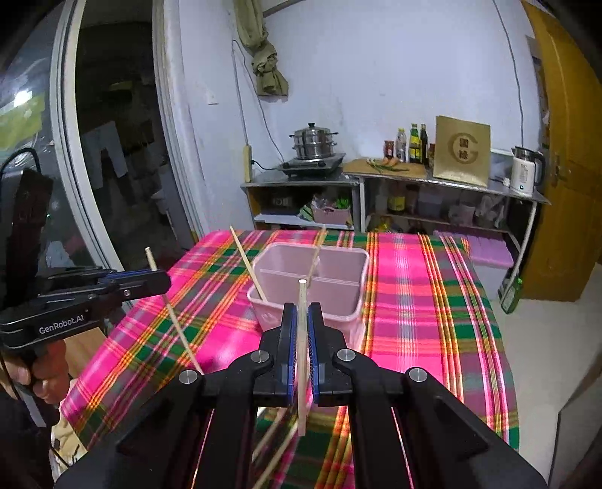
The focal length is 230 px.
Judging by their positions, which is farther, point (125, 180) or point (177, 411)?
point (125, 180)

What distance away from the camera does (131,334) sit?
0.39 metres

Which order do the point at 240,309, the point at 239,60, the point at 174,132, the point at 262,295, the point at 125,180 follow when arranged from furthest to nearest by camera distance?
the point at 125,180, the point at 239,60, the point at 174,132, the point at 240,309, the point at 262,295

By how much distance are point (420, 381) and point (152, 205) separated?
132.64 inches

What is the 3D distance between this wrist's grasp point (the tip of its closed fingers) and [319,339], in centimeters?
3.9

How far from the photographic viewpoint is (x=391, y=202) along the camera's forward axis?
139.9 centimetres

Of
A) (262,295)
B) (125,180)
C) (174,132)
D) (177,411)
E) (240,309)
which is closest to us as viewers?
(177,411)

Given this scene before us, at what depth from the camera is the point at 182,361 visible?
33.0 centimetres

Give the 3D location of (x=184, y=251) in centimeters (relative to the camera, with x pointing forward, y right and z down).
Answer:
(203.7, -111.0, -0.6)

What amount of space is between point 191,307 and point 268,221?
43.64 inches

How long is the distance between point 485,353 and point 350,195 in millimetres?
1096

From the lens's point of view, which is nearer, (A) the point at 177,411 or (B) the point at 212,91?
(A) the point at 177,411

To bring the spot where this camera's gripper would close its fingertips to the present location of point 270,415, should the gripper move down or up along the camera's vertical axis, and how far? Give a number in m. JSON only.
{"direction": "down", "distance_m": 0.176}

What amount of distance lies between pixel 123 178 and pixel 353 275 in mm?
3102

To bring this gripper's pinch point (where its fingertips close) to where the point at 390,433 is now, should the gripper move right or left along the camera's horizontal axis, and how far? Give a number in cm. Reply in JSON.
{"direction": "right", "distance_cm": 2.3}

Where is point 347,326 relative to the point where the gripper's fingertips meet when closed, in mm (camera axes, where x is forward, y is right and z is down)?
(123, 54, 48)

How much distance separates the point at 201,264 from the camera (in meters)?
0.60

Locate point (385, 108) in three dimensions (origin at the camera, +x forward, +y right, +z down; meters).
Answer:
(1.208, 0.551, -0.930)

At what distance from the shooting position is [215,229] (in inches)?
52.08

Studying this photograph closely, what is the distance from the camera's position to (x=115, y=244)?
2.26 m

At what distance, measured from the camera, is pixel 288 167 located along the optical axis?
1265mm

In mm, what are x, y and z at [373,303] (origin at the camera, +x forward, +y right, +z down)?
(397, 133, 93)

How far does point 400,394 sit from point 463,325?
0.35 meters

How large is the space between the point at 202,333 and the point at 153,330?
0.13 metres

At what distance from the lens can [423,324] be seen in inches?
13.04

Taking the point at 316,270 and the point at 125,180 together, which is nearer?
the point at 316,270

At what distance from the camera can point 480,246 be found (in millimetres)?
1073
